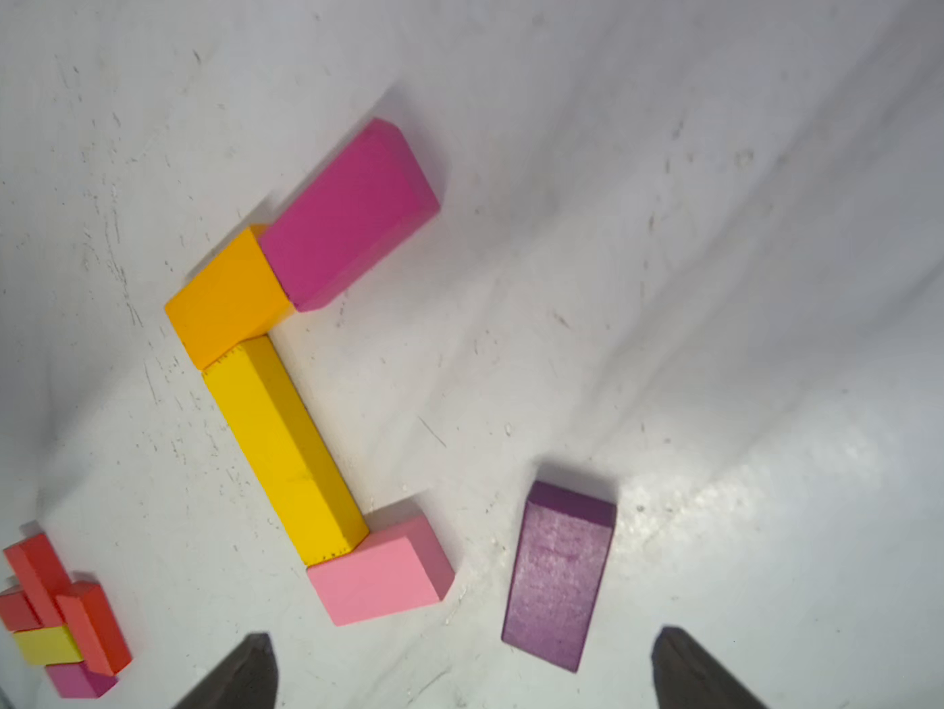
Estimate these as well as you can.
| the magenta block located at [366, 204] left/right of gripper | Left. |
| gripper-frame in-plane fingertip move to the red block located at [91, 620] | Left by 0.25 meters and down by 0.17 meters. |
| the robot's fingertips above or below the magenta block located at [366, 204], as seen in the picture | Below. |
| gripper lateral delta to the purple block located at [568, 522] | Right by 0.03 meters. |
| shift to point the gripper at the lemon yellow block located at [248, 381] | Left by 0.09 meters and up by 0.01 meters. |
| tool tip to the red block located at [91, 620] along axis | 0.14 meters. |
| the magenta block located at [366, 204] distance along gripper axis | 0.09 meters. |
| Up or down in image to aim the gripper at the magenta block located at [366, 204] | Up. |
